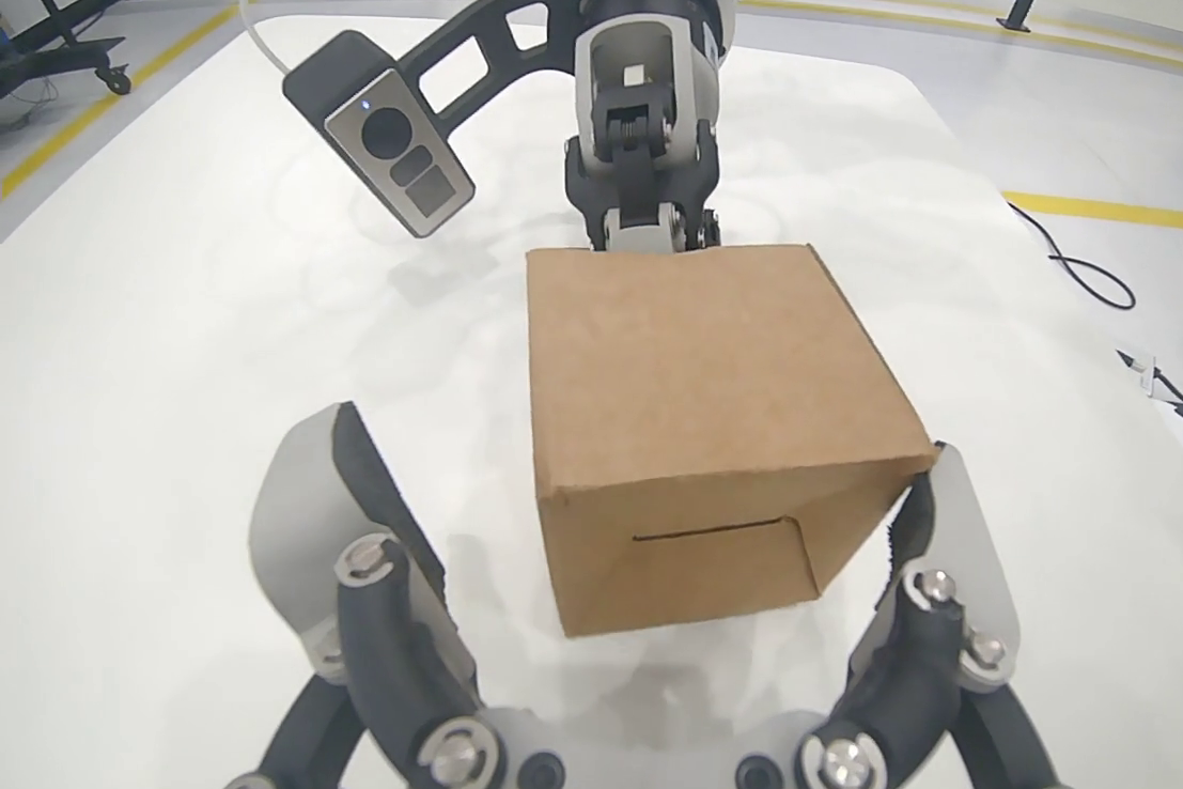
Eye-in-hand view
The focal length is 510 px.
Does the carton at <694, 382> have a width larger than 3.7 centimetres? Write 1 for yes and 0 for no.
1

